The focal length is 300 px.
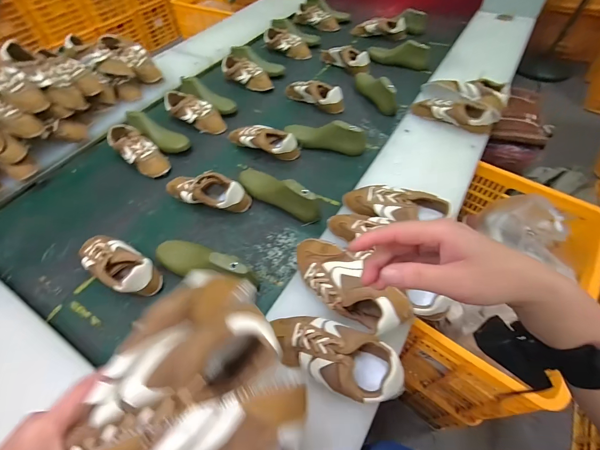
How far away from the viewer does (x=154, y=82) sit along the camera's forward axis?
3.725 feet

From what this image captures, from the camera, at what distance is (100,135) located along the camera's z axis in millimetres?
1017

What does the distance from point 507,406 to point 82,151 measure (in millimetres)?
1381

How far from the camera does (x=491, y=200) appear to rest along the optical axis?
3.341ft

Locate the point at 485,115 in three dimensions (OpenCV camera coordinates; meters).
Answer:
(0.516, -0.304, 0.836)

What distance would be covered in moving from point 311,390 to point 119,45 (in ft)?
4.32

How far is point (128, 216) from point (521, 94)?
155.6 cm

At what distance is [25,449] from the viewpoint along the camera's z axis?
0.22 meters

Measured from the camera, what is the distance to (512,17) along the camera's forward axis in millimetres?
1349

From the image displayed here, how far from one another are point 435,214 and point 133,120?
97.5 centimetres

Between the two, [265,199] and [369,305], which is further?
[265,199]

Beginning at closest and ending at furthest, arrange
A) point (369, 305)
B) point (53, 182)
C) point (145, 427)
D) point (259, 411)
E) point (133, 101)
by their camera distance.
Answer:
point (145, 427), point (259, 411), point (369, 305), point (53, 182), point (133, 101)

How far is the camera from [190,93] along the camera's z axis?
109.6 cm

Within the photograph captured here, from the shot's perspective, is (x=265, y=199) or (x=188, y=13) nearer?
(x=265, y=199)

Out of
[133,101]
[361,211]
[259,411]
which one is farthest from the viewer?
[133,101]

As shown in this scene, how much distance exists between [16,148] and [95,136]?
21.2 cm

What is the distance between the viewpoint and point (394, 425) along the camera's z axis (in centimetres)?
112.2

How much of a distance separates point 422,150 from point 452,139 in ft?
0.36

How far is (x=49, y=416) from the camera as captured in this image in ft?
0.79

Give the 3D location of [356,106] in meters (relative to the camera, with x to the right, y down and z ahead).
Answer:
(0.191, -0.404, 1.026)

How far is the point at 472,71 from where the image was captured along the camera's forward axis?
1127 mm

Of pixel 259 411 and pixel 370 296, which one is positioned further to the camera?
pixel 370 296

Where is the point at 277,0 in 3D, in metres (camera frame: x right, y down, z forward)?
(-0.127, -1.255, 1.682)
